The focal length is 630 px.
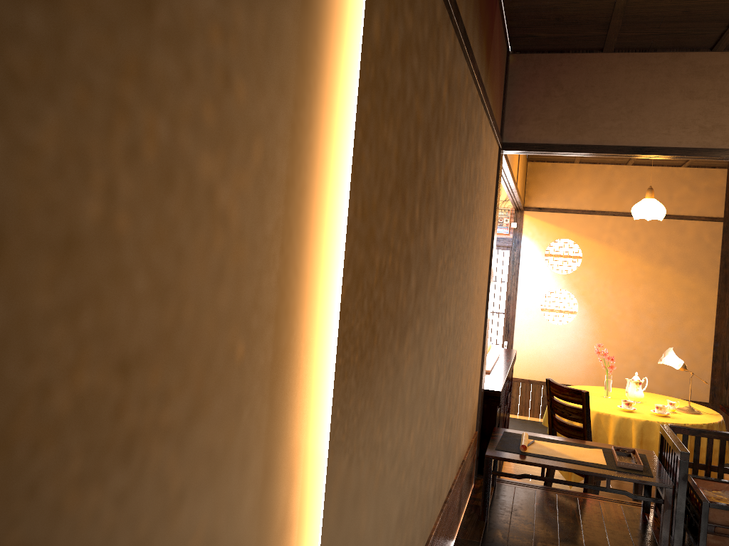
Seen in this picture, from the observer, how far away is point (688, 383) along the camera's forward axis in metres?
7.02

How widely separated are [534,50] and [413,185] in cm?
264

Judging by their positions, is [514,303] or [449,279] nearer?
[449,279]

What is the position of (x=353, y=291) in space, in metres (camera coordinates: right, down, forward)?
(-0.02, 0.07, 1.12)

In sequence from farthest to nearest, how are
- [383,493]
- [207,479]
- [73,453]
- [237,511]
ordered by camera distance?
1. [383,493]
2. [237,511]
3. [207,479]
4. [73,453]

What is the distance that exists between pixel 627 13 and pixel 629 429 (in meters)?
3.03

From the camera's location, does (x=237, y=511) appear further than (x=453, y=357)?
No

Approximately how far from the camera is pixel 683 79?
3.56m

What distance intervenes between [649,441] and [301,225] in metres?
4.49

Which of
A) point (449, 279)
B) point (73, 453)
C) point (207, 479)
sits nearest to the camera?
point (73, 453)

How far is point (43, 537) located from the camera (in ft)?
1.68

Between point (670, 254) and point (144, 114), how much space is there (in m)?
7.47

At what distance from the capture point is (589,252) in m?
7.35

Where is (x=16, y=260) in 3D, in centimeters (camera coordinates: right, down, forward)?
(-25, 0, 46)

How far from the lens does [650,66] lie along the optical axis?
361 cm

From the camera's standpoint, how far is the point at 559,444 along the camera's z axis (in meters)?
3.49

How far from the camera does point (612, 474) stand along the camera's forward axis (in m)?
3.05

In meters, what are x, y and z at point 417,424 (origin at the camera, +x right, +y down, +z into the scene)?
(0.16, 0.50, 1.85)

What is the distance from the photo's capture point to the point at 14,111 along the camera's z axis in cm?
45

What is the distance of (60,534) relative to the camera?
53 cm

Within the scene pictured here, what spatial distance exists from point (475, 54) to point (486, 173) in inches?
34.0

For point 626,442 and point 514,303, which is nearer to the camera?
point 626,442

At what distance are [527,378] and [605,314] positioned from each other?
1.17m
